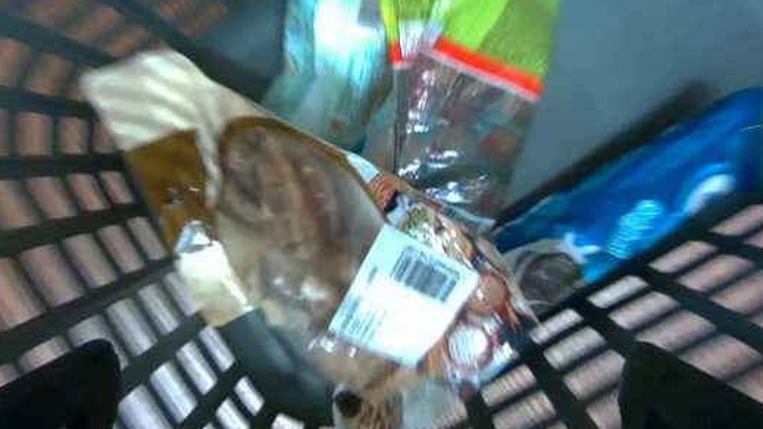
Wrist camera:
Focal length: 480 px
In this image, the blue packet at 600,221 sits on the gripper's right.
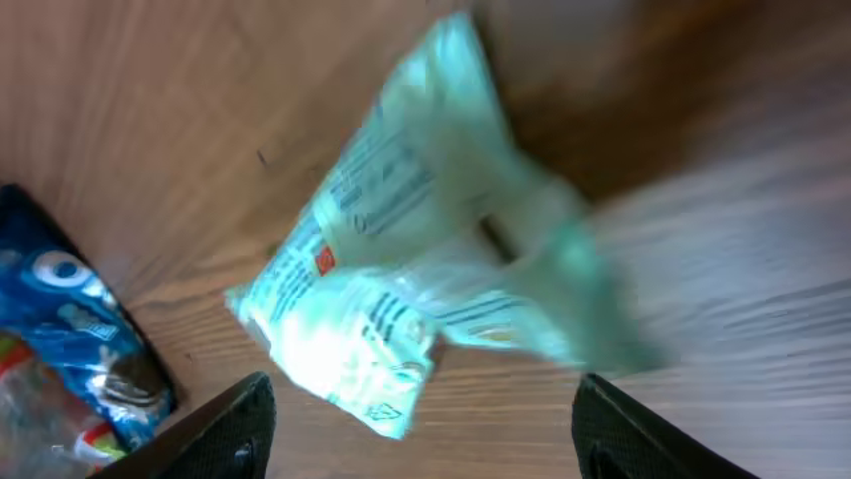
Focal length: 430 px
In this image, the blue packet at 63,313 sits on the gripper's left.
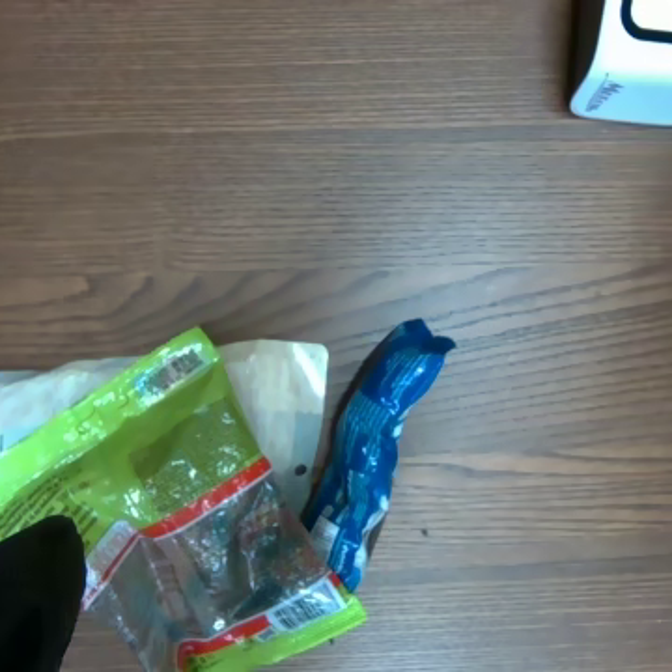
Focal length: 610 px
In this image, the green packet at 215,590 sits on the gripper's left.
